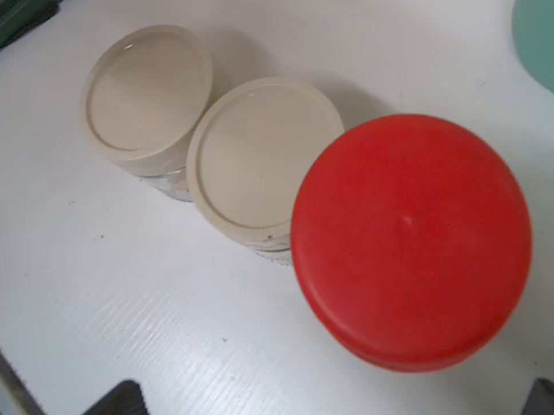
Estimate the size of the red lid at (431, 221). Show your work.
True span ≈ 7.7 cm
Edges: (325, 327), (498, 155)
Apparent span = √((498 − 325)² + (327 − 155)²) = 244 px
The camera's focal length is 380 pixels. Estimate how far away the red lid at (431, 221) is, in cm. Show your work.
Distance = focal length × true span / apparent span = 380 × 7.7 / 244 = 12.0 cm
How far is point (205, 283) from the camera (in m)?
0.245
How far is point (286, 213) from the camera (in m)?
0.175
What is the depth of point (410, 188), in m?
0.126
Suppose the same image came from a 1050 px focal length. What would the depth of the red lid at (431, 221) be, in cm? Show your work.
Distance = focal length × true span / apparent span = 1050 × 7.7 / 244 = 33.1 cm
